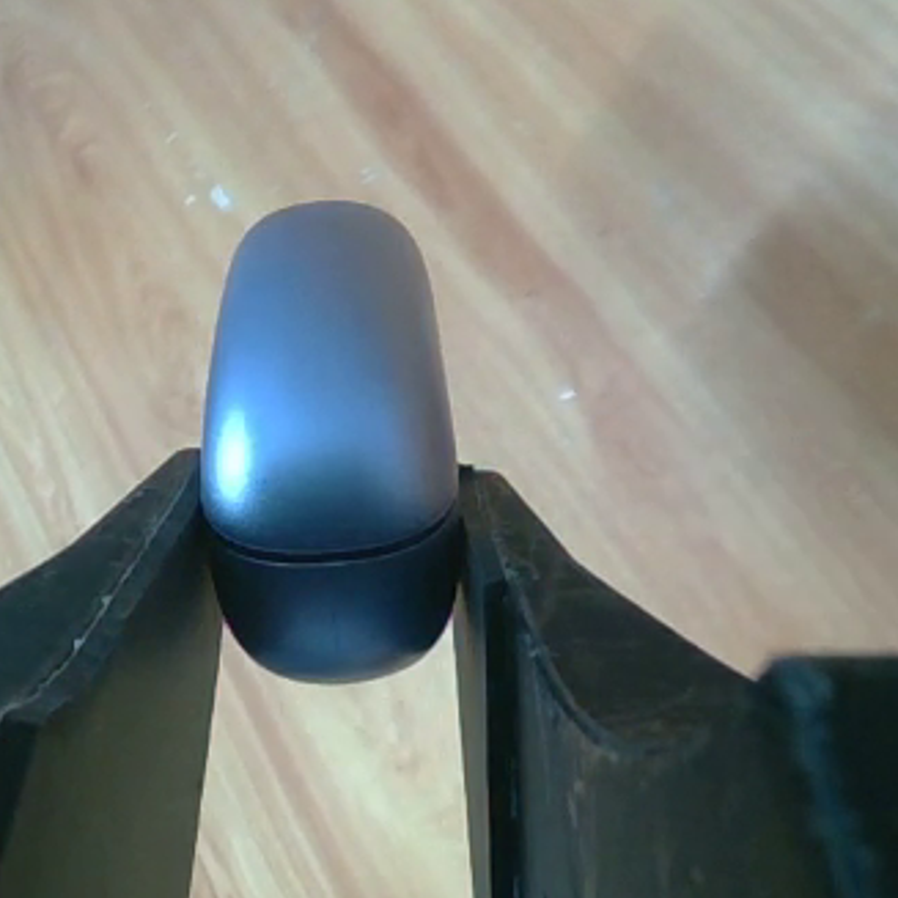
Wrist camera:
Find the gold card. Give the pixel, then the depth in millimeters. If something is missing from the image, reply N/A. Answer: N/A
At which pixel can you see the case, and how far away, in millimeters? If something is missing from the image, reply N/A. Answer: (328, 374), 122 mm
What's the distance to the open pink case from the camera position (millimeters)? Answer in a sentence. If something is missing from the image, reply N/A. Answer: N/A
